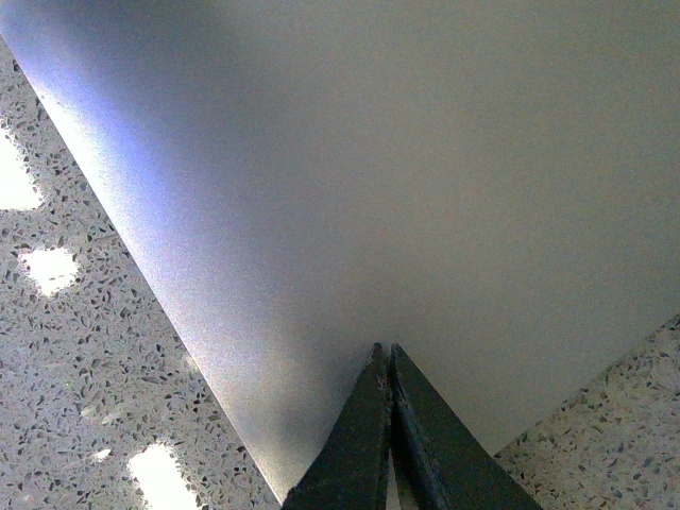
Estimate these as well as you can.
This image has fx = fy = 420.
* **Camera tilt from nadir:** 8 degrees
